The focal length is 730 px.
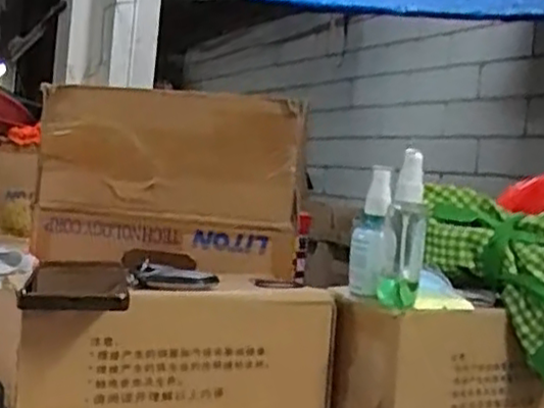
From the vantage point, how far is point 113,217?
0.869m

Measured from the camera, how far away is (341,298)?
0.672 meters

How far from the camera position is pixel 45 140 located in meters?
0.888

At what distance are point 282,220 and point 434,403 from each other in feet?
0.992

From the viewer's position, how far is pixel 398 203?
2.165ft

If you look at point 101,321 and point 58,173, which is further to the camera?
point 58,173

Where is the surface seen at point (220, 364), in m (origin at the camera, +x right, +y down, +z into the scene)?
(-0.044, 0.136, 0.618)

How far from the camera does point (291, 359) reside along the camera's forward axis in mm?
643

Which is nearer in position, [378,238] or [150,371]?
[150,371]

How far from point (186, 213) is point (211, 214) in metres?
0.031

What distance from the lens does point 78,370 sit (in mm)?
564

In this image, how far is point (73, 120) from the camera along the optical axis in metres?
0.877

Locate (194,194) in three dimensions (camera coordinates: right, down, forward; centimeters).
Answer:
(-9.3, -1.2, 86.4)

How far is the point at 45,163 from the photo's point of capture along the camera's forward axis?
2.873ft

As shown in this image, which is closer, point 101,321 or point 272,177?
point 101,321

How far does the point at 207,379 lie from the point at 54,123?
423 mm

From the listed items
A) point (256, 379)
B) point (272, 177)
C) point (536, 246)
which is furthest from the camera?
point (272, 177)

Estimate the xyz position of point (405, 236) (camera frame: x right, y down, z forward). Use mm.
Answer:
(119, 29, 668)

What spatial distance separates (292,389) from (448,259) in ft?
0.691

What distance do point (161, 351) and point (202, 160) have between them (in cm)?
32.0

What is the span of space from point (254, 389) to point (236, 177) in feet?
0.994

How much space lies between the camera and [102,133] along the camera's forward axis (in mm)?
870

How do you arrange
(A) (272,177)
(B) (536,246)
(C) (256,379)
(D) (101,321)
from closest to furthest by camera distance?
(D) (101,321)
(C) (256,379)
(B) (536,246)
(A) (272,177)
